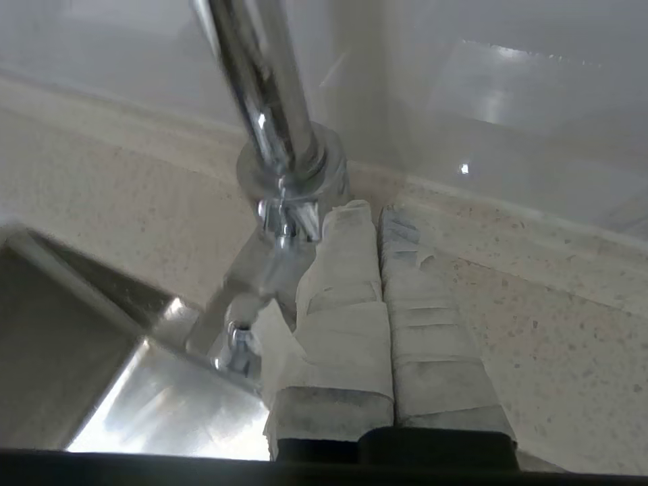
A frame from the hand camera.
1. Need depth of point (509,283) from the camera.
about 24.7 centimeters
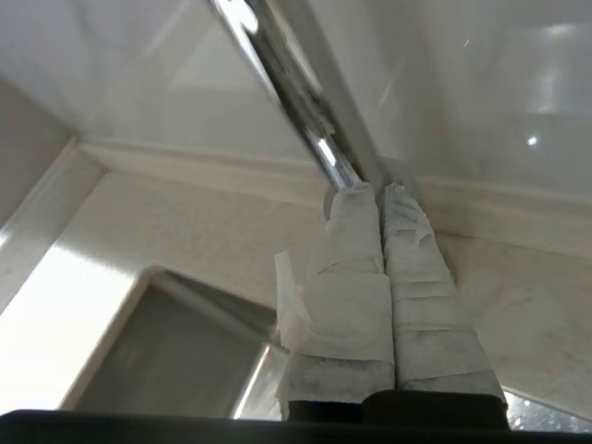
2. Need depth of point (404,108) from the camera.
about 21.1 centimeters
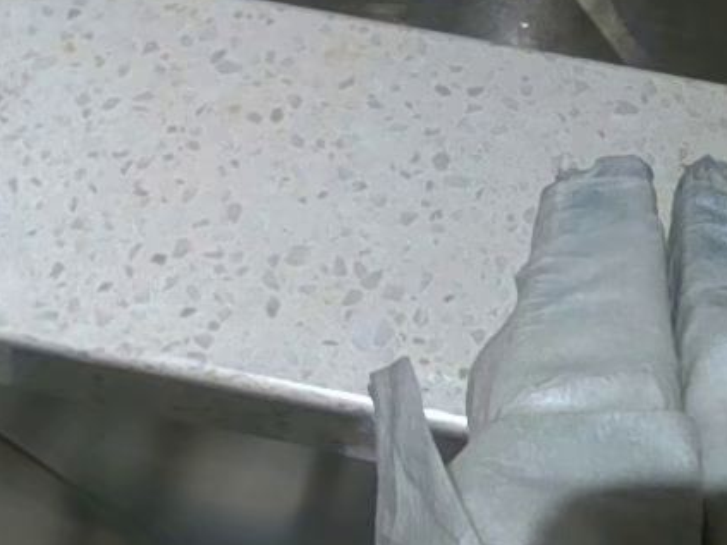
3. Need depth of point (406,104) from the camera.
about 26.8 centimeters
